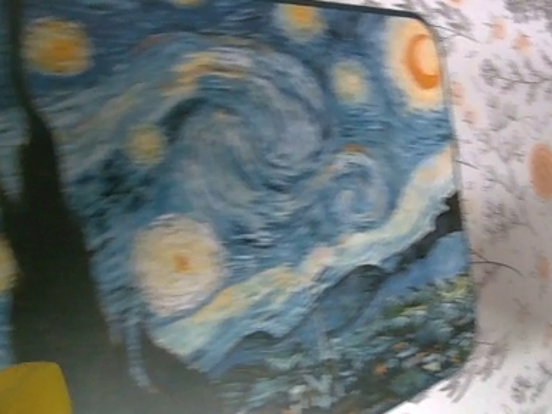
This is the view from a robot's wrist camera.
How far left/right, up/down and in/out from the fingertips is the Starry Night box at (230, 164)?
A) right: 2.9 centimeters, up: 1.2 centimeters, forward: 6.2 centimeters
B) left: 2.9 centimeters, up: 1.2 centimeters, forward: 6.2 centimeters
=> B
